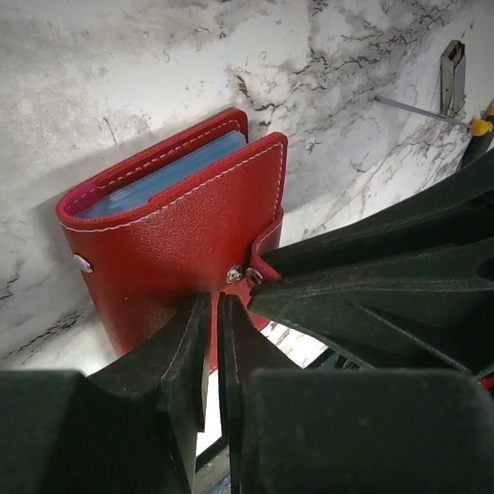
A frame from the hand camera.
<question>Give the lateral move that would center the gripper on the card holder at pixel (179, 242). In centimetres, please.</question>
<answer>Left: 1.0 centimetres.</answer>
